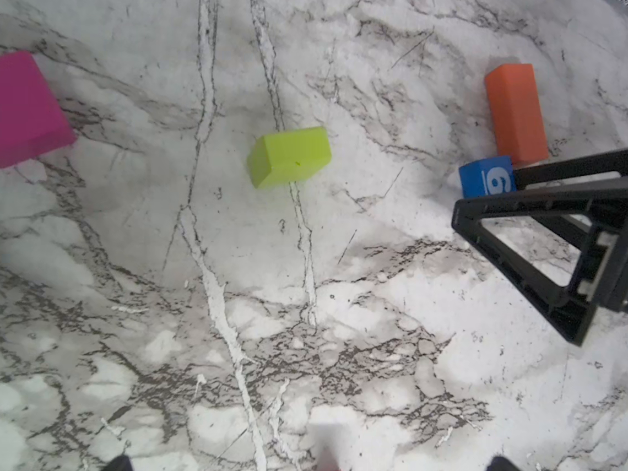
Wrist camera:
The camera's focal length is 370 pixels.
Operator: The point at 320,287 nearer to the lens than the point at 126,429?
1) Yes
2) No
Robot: 2)
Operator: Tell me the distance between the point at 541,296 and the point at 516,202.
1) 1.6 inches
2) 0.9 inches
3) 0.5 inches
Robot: 1)
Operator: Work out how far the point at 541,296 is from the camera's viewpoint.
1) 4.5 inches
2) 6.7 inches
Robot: 2)
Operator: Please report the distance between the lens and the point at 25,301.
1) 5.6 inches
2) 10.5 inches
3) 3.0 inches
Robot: 1)
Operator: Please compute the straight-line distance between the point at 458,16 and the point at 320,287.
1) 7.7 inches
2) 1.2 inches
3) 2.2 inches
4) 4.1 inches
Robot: 1)
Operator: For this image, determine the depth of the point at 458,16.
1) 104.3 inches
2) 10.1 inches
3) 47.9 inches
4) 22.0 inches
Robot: 2)
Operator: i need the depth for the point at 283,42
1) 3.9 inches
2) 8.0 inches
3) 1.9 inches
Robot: 2)
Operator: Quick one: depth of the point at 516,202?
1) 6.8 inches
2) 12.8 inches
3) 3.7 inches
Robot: 1)
